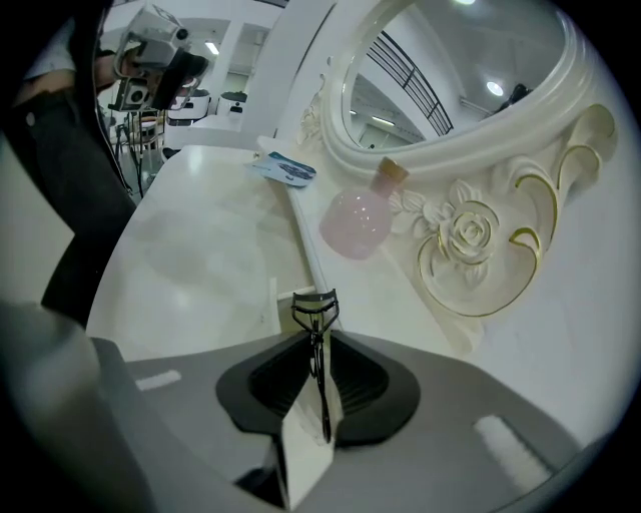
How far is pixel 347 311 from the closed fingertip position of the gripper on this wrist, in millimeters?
33

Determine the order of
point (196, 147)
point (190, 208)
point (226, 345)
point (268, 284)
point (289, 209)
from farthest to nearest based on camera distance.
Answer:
point (196, 147), point (289, 209), point (190, 208), point (268, 284), point (226, 345)

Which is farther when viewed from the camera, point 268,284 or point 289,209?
point 289,209

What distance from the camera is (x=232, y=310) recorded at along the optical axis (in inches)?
6.45

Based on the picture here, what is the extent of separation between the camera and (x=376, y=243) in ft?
0.520

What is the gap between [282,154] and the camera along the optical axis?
33.9cm

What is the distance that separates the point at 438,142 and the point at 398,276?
0.172 metres

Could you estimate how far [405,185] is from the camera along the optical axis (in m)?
0.179

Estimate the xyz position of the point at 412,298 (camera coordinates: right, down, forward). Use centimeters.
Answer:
(10.9, 5.2, 16.4)

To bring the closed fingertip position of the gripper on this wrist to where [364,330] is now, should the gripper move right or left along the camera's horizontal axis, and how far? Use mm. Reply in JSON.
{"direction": "right", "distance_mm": 42}

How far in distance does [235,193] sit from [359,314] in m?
0.361

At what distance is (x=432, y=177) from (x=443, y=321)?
16.9 cm

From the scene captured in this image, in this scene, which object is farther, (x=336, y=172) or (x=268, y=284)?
(x=336, y=172)

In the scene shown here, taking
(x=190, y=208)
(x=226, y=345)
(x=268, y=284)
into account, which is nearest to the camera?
(x=226, y=345)

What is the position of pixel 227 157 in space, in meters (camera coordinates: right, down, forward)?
(-0.337, -0.350, 0.437)

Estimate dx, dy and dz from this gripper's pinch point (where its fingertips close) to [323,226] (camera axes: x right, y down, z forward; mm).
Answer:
(8, -87, 71)

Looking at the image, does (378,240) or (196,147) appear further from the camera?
(196,147)

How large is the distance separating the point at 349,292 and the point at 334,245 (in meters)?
0.053

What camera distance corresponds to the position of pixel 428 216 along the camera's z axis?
0.160 meters

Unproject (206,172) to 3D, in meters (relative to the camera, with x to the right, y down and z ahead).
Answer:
(-0.322, -0.231, 0.333)

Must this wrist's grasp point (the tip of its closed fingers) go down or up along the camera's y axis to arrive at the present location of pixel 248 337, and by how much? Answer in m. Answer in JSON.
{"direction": "down", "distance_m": 0.039}

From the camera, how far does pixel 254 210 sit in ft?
0.986

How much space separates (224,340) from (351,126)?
466 mm

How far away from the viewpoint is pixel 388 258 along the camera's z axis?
0.199 metres

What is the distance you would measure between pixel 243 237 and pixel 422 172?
0.281 m

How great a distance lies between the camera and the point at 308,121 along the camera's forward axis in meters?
0.362

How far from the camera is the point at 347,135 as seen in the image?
0.271 m
